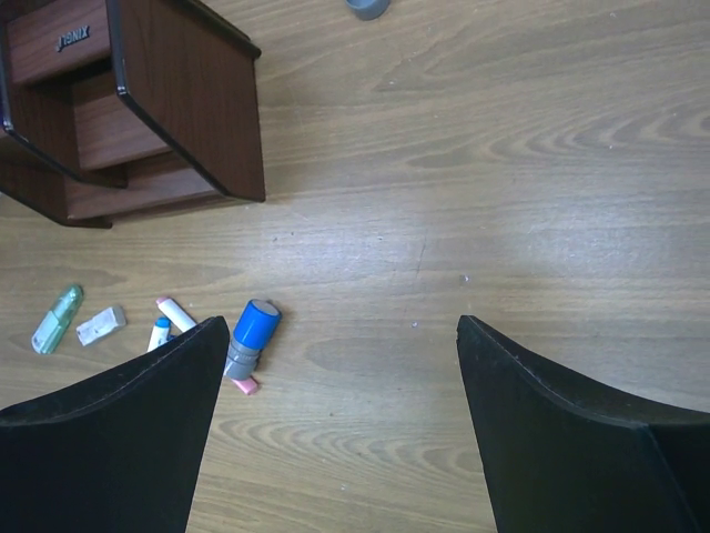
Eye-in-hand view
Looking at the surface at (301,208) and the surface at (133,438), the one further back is the surface at (301,208).
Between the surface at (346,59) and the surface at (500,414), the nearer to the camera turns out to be the surface at (500,414).
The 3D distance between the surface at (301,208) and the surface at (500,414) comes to 271 mm.
